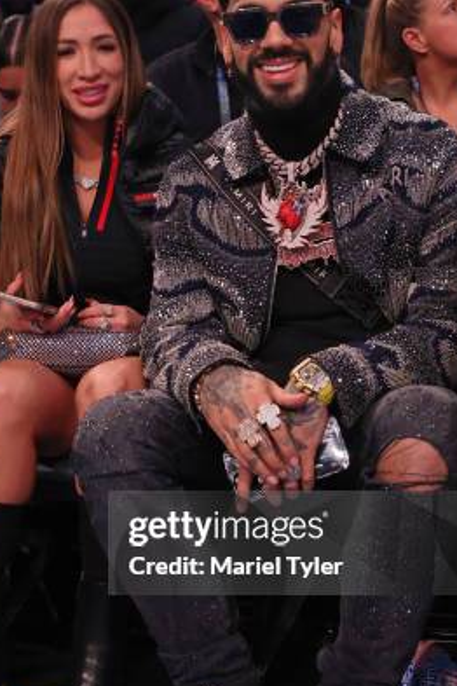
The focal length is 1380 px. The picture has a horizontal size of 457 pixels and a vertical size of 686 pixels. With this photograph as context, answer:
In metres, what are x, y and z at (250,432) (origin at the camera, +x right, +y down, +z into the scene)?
(0.04, 0.15, 2.31)

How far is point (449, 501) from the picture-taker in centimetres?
233

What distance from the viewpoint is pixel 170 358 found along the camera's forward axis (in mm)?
2531

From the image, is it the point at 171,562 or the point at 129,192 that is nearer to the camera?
the point at 171,562

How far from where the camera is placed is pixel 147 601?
2.40 meters

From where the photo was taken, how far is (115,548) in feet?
7.99

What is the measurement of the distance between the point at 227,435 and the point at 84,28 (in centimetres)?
113

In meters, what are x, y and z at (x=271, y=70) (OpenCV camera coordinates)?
(0.08, -0.51, 2.58)

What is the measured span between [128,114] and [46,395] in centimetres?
74

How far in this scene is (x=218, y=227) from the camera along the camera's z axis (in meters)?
2.64

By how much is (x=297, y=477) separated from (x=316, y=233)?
1.72 feet

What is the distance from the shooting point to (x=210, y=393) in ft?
7.88

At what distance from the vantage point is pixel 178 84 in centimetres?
394

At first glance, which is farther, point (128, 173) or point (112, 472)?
point (128, 173)

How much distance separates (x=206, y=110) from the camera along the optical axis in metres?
3.87

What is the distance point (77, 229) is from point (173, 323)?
0.50 m

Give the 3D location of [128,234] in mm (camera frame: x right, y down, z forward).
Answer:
(-219, -236, 3015)

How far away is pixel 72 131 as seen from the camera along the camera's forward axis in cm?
311

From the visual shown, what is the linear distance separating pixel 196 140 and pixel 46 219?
0.81 m

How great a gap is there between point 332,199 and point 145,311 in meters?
0.63
